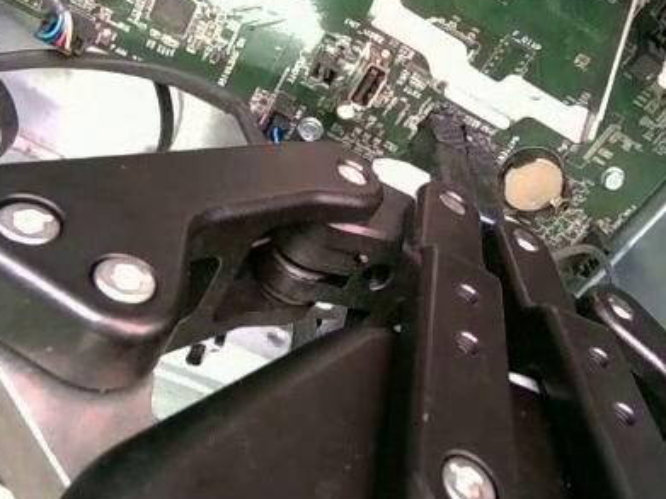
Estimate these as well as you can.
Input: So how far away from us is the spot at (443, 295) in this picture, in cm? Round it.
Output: Somewhere near 9 centimetres.
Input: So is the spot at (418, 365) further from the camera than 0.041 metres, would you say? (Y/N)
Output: Y
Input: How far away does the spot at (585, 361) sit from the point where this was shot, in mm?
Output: Its depth is about 90 millimetres.
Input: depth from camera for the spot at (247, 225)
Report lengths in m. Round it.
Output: That's 0.10 metres.
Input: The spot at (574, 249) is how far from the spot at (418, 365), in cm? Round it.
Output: Approximately 17 centimetres.
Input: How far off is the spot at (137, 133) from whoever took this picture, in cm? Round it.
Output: 24 centimetres, roughly.
